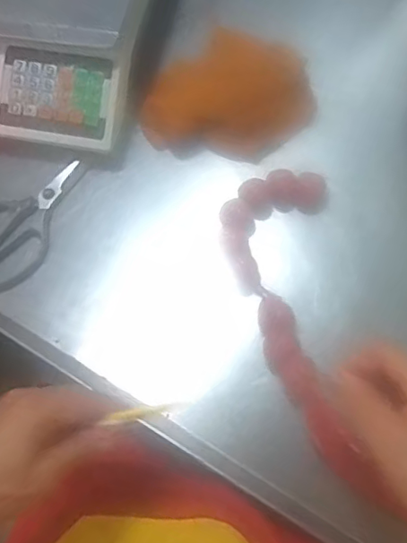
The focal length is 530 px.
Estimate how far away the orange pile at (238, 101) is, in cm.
61.1
